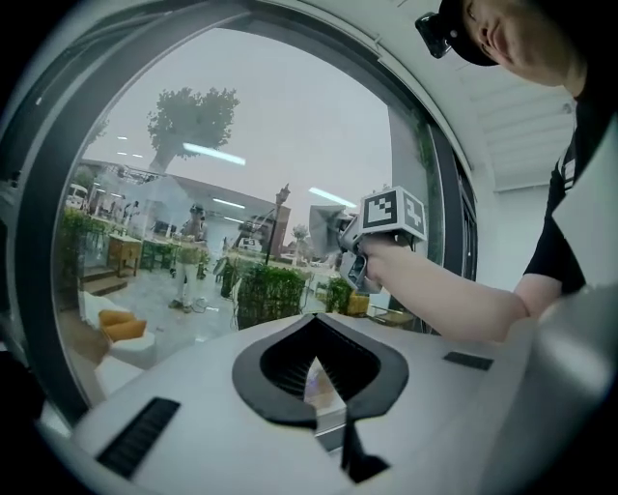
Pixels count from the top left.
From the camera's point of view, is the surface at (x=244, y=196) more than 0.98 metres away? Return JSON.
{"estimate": false}
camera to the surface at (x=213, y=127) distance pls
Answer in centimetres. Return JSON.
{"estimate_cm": 40.6}
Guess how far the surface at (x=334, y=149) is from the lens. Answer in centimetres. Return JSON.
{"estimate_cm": 59.9}
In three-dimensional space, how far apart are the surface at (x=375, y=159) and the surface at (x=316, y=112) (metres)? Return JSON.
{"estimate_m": 0.401}
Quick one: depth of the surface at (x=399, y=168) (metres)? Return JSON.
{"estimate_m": 0.808}
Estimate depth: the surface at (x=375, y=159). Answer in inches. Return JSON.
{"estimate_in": 28.2}
